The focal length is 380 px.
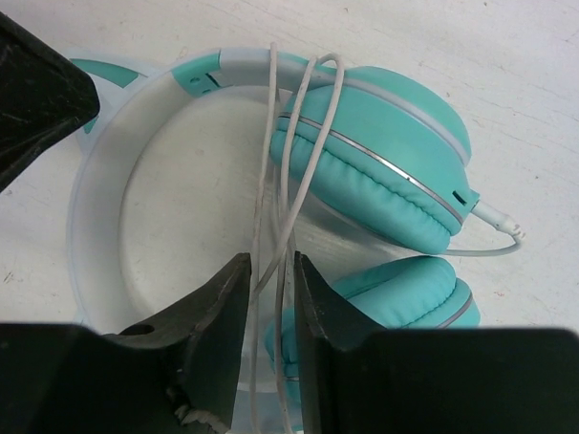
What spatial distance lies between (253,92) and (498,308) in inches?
7.01

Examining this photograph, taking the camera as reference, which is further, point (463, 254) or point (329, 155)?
point (463, 254)

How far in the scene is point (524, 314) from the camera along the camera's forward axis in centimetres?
20.4

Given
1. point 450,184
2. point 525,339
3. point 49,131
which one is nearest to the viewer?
point 525,339

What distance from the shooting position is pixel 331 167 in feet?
0.432

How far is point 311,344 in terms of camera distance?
0.080m

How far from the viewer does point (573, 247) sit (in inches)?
8.10

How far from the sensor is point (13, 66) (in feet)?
0.295

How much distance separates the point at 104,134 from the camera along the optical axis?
175 millimetres

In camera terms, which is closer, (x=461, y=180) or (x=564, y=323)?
(x=461, y=180)

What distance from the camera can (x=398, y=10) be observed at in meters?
0.205

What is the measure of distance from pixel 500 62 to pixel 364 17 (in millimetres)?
79

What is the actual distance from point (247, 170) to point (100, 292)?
4.02 inches

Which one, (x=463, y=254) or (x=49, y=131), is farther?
(x=463, y=254)

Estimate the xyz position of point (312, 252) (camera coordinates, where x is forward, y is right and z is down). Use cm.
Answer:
(20.2, 1.3, 1.9)

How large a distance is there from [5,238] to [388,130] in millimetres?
201

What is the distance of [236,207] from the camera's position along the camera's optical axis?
7.89 inches

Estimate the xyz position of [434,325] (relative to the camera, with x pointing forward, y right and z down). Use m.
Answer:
(0.126, 0.049, 0.037)

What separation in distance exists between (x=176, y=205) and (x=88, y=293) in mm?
67

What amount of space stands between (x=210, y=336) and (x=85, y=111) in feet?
0.267

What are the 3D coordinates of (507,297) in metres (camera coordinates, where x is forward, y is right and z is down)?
(0.204, 0.120, 0.044)

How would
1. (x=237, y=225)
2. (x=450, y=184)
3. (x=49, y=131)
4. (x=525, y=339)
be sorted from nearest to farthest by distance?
1. (x=525, y=339)
2. (x=49, y=131)
3. (x=450, y=184)
4. (x=237, y=225)

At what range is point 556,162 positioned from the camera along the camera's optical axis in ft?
0.677
